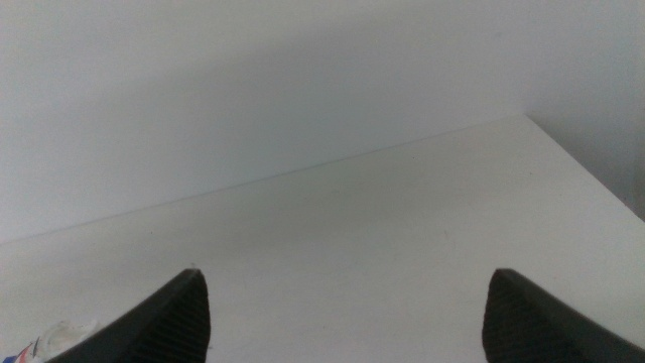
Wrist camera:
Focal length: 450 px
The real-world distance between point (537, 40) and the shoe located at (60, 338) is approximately 0.639 m.
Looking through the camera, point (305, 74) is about 0.601 m away.
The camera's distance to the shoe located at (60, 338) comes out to 0.462 m.
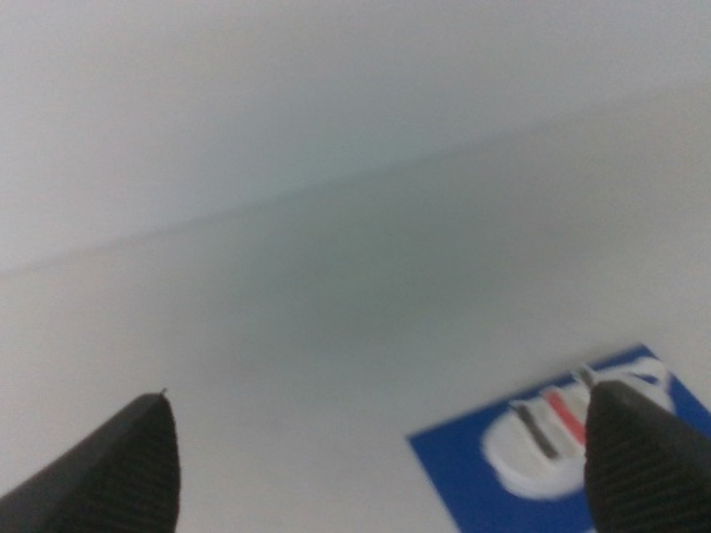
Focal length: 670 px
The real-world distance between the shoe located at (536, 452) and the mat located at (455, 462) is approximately 0.054 m.
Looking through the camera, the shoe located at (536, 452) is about 0.417 m away.
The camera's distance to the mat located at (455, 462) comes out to 0.438 m.
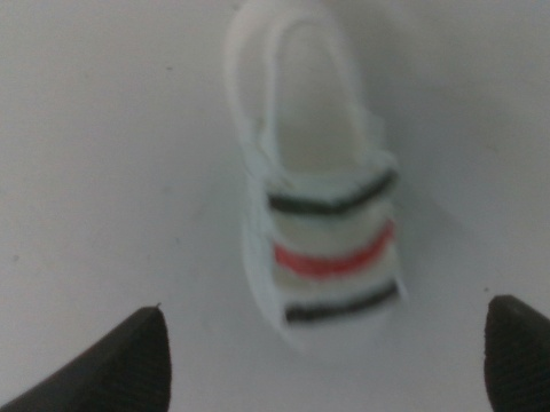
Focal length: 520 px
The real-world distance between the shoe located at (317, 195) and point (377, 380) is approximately 0.092 m.
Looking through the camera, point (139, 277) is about 0.198 m away.
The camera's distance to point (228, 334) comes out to 0.206 m.
